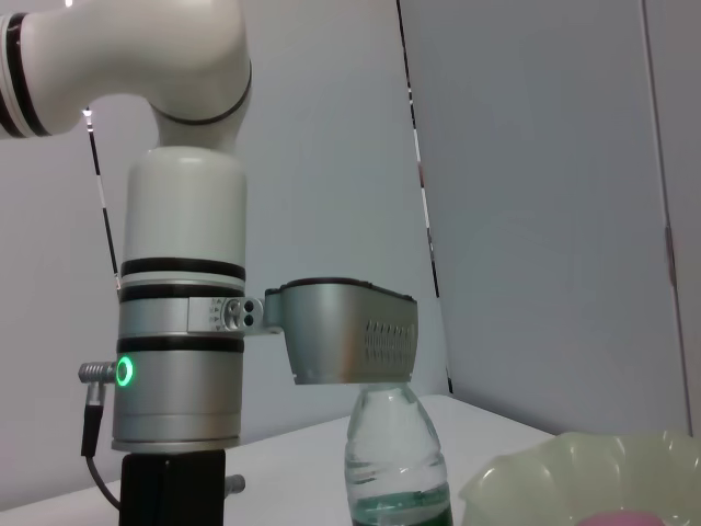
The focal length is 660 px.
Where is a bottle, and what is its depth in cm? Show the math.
Position in the image: (395, 462)
Opposite edges: (345, 454), (441, 454)
Span in the image = 441 − 345 = 96 px
Actual span ≈ 5.5 cm
Depth = focal length × actual span ÷ span in the image = 660 × 5.5 ÷ 96 = 37.8 cm
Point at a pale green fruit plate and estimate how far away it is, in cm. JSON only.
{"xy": [577, 476], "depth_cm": 51.1}
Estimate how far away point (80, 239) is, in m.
0.75
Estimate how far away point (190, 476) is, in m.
0.30
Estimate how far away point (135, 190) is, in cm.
32.5
